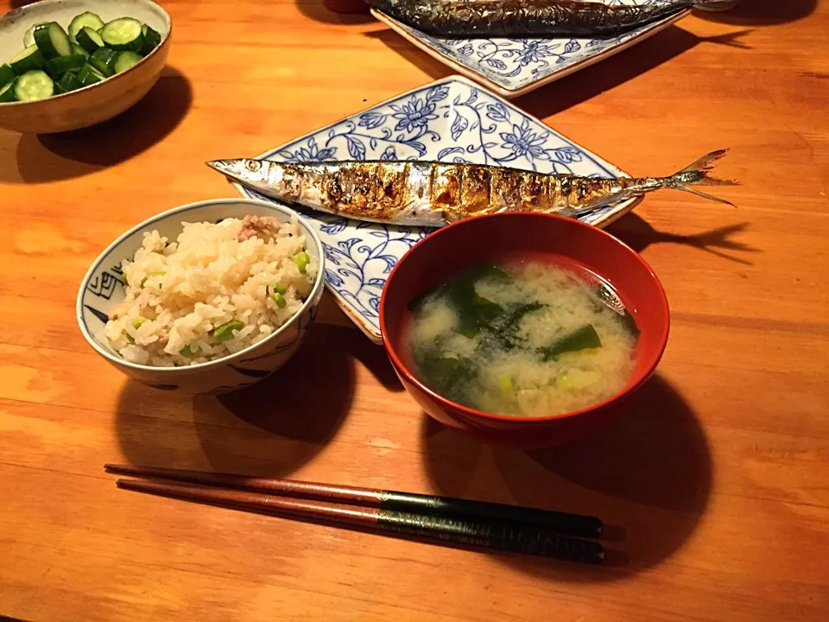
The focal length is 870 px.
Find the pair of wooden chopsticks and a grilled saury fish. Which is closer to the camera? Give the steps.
Pair of wooden chopsticks: at (383, 512), depth ~ 36.1 cm
Grilled saury fish: at (445, 188), depth ~ 47.9 cm
Comparison: 36.1 < 47.9
Closer to the camera: pair of wooden chopsticks
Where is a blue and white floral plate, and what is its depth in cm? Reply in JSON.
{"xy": [424, 138], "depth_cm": 54.5}
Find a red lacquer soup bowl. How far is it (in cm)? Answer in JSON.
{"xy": [533, 246], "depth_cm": 39.2}
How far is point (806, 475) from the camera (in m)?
0.36
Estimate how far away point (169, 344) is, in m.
0.37
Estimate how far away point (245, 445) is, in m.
0.40
